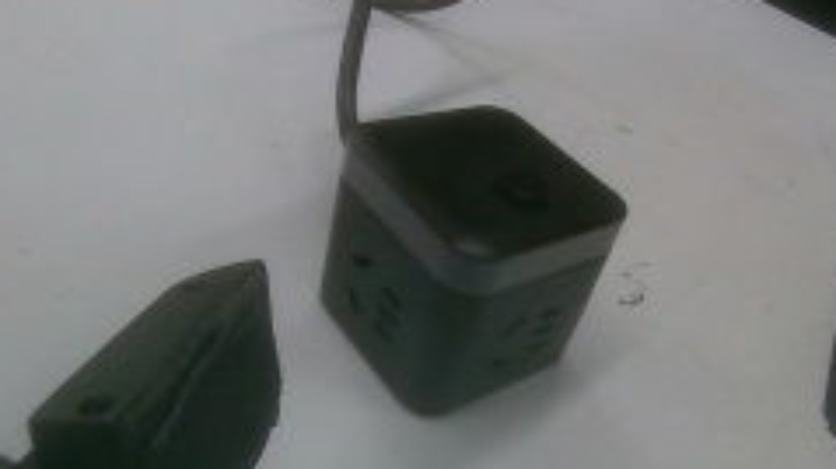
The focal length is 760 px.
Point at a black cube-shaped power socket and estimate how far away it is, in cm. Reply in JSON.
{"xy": [477, 218], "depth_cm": 17.8}
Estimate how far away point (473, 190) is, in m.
0.19
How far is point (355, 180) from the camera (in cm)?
19.3
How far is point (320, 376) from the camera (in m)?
0.20
